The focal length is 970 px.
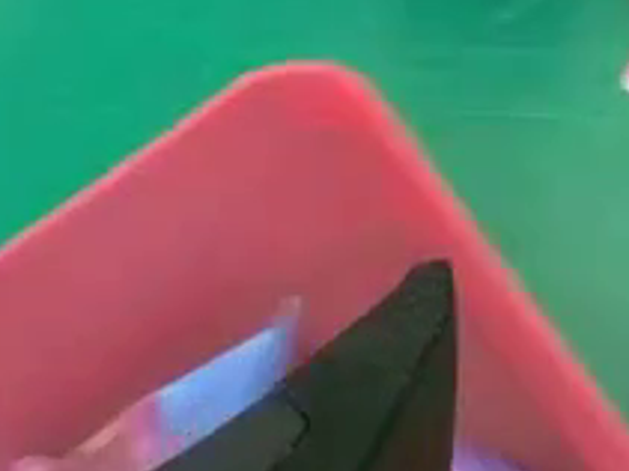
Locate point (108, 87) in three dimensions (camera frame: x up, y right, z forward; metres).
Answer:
(0.041, -0.055, 0.271)

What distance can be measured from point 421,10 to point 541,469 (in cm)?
12.0

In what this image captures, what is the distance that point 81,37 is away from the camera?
27.9 cm

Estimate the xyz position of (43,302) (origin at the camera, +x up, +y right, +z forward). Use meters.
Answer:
(-0.012, -0.050, 0.195)

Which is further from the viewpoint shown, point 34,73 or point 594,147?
point 34,73

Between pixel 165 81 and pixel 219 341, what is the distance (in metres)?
0.077

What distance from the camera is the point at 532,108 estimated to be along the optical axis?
9.29 inches

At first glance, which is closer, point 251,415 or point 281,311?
point 251,415

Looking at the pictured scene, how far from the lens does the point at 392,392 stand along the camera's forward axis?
0.074 meters

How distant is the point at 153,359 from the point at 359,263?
50 millimetres

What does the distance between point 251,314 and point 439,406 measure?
0.145m

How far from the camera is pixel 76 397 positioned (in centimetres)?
22.2

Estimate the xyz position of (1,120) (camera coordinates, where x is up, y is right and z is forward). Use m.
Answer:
(0.032, -0.084, 0.278)

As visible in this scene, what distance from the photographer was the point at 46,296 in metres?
0.194

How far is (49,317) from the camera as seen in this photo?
19.9 centimetres

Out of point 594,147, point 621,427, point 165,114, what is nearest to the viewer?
point 621,427

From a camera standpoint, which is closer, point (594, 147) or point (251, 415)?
point (251, 415)

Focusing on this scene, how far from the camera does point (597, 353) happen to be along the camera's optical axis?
215mm

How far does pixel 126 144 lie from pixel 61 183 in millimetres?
20

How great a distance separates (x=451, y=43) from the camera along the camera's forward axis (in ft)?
0.812

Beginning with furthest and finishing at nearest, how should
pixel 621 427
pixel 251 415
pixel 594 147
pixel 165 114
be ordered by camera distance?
pixel 165 114, pixel 594 147, pixel 621 427, pixel 251 415

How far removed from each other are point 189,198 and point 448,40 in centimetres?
9.2

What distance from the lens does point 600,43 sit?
236 mm
